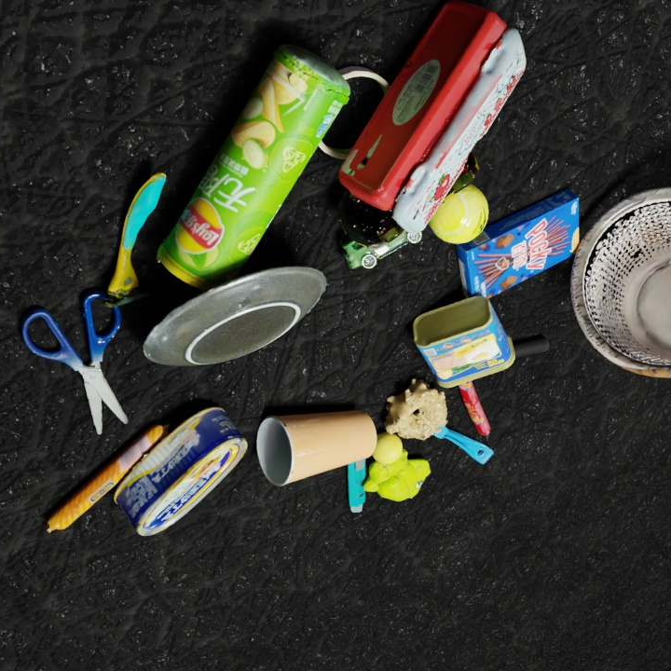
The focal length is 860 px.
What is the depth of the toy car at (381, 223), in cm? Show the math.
Edge pixels: (338, 213), (479, 168)
Actual size across the line of sight ~ 14.5 cm
Size in pixels = sqrt((479 - 338)**2 + (213 - 168)**2) = 148 px
Depth = focal length * actual size / size in pixels = 860 * 14.5 / 148 = 84.3 cm
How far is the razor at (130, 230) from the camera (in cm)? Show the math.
Edge pixels: (148, 178), (119, 306)
Actual size across the line of sight ~ 11.3 cm
Size in pixels = sqrt((148 - 119)**2 + (306 - 178)**2) = 131 px
Depth = focal length * actual size / size in pixels = 860 * 11.3 / 131 = 74.2 cm
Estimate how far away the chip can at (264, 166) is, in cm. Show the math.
Edge pixels: (322, 60), (188, 285)
Actual size across the line of sight ~ 22.4 cm
Size in pixels = sqrt((322 - 188)**2 + (285 - 60)**2) = 262 px
Depth = focal length * actual size / size in pixels = 860 * 22.4 / 262 = 73.5 cm
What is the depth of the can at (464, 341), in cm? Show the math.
Edge pixels: (422, 355), (503, 327)
Actual size across the line of sight ~ 10.2 cm
Size in pixels = sqrt((503 - 422)**2 + (355 - 327)**2) = 86 px
Depth = focal length * actual size / size in pixels = 860 * 10.2 / 86 = 102.0 cm
